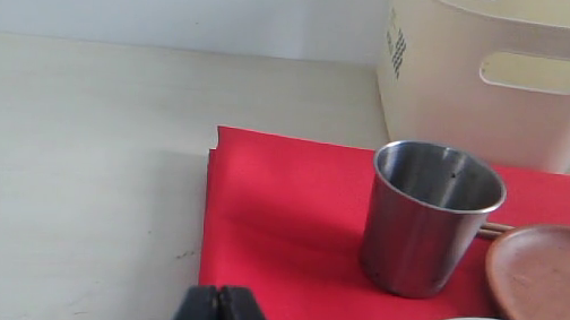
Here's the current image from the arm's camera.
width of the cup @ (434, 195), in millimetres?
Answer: My estimate is 66mm.
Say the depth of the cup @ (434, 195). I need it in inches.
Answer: About 14.7in from the camera.
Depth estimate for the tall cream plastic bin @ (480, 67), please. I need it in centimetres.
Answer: Depth: 42.8cm.
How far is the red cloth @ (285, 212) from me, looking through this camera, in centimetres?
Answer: Roughly 40.4cm.
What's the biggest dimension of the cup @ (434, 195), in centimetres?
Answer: 9.9cm or so.
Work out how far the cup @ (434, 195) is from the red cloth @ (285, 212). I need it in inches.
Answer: About 4.0in.
